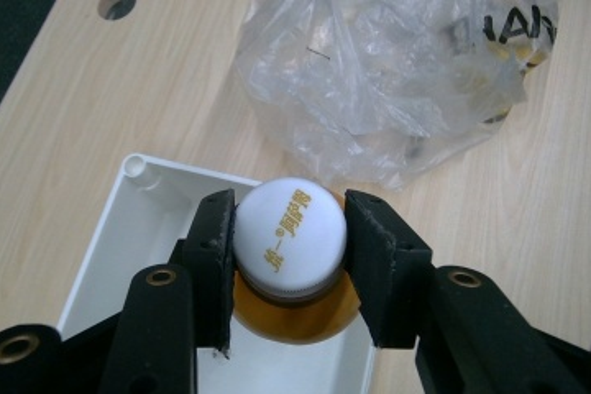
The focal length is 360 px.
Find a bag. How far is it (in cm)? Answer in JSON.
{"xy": [386, 77], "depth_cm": 28.4}
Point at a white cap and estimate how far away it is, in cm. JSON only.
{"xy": [291, 256], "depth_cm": 8.7}
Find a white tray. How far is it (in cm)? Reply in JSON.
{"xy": [161, 187], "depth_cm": 29.4}
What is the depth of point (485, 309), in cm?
6.0
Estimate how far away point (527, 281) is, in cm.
27.8
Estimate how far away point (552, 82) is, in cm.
32.0
